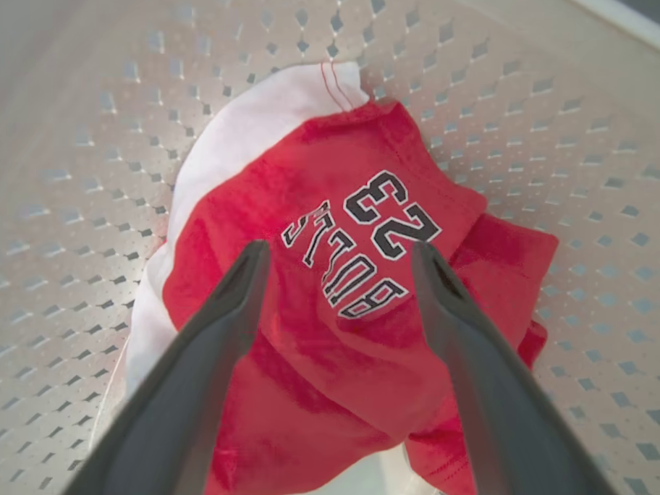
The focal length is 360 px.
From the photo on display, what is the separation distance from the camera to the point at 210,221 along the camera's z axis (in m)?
0.147

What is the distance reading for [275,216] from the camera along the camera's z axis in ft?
0.479

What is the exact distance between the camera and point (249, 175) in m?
0.149

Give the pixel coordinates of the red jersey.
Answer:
(331,375)

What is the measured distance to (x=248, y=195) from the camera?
0.148 metres

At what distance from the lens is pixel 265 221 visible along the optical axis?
147mm

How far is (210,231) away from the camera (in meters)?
0.148

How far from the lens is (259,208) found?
0.147 m
